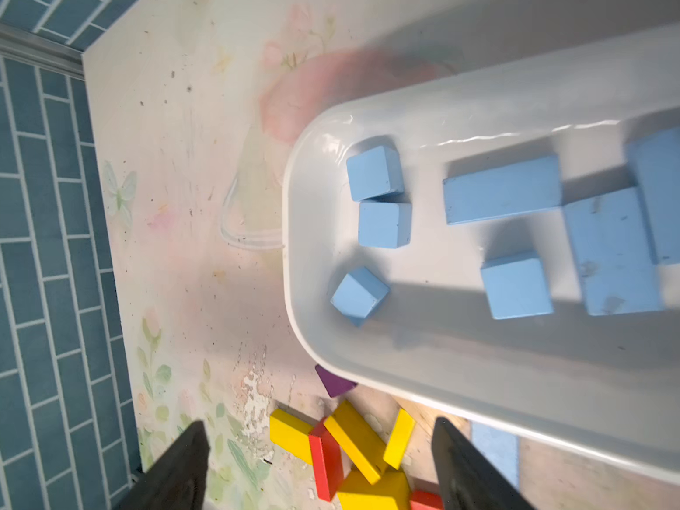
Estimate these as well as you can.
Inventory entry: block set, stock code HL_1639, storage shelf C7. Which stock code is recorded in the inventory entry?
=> HL_1639
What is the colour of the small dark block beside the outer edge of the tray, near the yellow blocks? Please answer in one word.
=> Purple
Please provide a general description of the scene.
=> A white tray containing several blue blocks rests on a surface decorated with a faded floral pattern. Further blocks, including yellow and red ones, lie outside the tray near the dark tips of a gripper. A blue tiled area with pale grout lines is visible along the left side.
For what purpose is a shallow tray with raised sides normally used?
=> Holding or carrying items
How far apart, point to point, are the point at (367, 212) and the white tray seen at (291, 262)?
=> ~64mm
